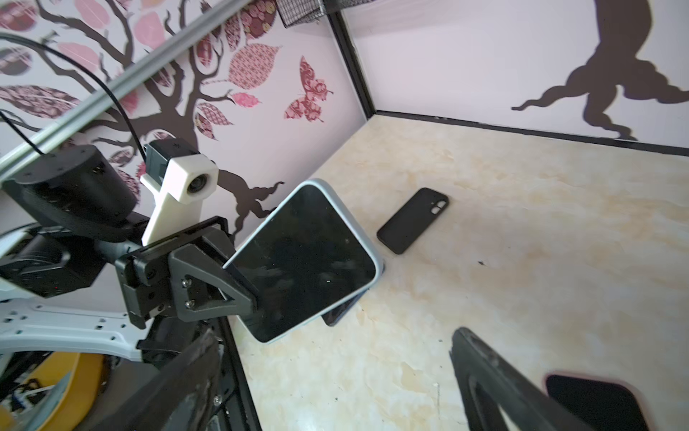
In order to align with the white-rimmed phone, should the arm translate left or right? Answer: left
Forward gap along the tool axis between gripper tips and the white-rimmed phone, in inches? A rough figure will do. Answer: 3 in
